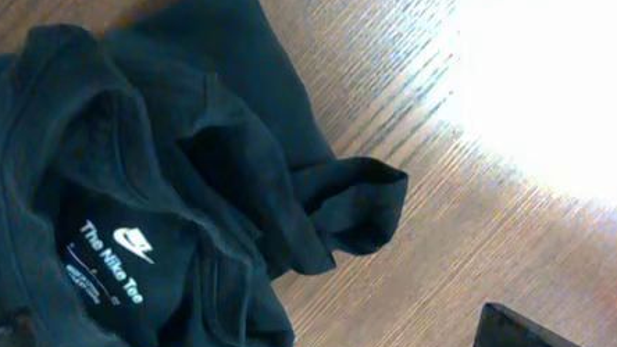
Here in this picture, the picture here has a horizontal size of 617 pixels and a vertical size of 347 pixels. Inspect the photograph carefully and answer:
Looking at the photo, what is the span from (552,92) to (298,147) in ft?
0.474

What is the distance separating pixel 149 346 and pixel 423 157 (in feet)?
0.517

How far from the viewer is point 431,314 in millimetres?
262

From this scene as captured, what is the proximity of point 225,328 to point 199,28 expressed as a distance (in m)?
0.124

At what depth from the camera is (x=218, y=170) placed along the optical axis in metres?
0.180

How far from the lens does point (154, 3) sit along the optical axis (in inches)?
7.47

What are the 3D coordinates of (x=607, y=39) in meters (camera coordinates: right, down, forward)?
(0.155, -0.070, 0.250)

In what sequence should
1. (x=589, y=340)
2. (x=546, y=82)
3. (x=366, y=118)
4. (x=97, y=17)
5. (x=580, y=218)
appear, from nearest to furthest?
(x=97, y=17) → (x=366, y=118) → (x=546, y=82) → (x=580, y=218) → (x=589, y=340)

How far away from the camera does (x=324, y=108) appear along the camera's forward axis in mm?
220

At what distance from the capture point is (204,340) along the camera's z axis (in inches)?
7.02

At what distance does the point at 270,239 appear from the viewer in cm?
19.2

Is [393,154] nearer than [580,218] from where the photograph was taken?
Yes

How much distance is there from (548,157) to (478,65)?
6.7 cm

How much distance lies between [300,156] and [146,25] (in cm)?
8.7

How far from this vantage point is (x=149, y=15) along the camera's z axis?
7.45 inches

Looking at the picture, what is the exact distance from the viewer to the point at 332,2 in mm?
209

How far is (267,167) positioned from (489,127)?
0.420 feet

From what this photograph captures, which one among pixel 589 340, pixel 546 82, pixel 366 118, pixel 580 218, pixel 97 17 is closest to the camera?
pixel 97 17

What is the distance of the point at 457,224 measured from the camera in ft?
0.829

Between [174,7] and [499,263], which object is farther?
[499,263]

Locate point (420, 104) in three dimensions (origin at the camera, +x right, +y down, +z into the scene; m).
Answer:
(0.055, -0.034, 0.232)

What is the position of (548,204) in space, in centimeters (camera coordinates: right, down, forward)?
(13.2, 1.7, 26.5)

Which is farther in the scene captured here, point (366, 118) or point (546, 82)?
point (546, 82)
